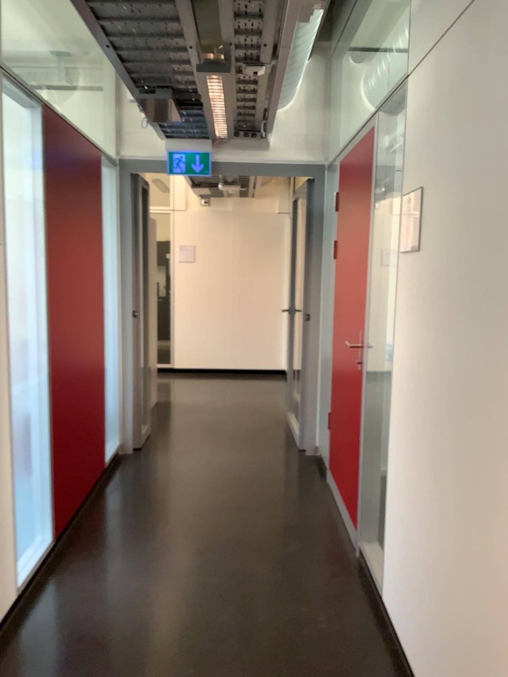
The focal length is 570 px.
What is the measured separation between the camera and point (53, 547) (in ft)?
9.33

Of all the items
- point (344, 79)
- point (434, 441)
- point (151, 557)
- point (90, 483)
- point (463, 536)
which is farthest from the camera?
point (344, 79)

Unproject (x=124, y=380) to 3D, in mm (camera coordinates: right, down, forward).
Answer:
(-967, 328, 4211)

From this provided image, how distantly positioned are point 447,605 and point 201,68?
227 cm

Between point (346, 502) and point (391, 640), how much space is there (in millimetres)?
1044

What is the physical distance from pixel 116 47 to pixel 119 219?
1.78 metres

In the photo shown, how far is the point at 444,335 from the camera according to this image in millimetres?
1662

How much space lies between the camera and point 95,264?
3.51 meters

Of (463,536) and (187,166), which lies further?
(187,166)

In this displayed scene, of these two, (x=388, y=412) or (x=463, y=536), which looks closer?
(x=463, y=536)

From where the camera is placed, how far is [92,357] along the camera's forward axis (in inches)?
138

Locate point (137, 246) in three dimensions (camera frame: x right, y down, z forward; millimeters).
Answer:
(-921, -710, 4465)

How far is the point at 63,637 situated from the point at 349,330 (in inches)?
79.8

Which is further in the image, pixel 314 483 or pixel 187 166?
pixel 187 166

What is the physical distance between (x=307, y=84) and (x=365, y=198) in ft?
4.69

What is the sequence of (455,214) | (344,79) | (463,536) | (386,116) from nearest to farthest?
1. (463,536)
2. (455,214)
3. (386,116)
4. (344,79)

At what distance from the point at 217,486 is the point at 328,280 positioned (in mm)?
1520

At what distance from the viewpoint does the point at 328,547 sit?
9.65 feet

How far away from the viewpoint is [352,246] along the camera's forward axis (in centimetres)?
321

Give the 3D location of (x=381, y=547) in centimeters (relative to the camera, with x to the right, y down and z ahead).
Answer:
(51, 86, 232)

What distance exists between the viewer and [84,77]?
3959mm

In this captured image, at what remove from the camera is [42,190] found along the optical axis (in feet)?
8.30

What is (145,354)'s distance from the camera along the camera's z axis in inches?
189
